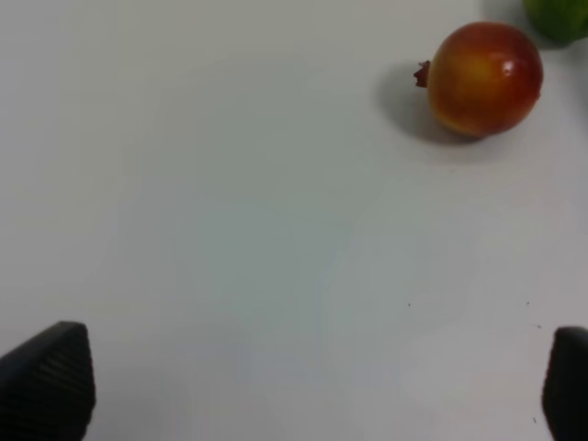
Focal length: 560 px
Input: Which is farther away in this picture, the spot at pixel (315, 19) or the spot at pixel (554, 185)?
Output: The spot at pixel (315, 19).
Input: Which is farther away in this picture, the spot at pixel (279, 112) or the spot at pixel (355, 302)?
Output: The spot at pixel (279, 112).
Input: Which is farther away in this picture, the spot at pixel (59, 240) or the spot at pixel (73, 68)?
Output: The spot at pixel (73, 68).
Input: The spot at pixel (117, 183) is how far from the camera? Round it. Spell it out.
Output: Forty-three centimetres.
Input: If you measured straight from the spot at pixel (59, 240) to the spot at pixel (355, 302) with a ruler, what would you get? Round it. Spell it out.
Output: Twenty-two centimetres.
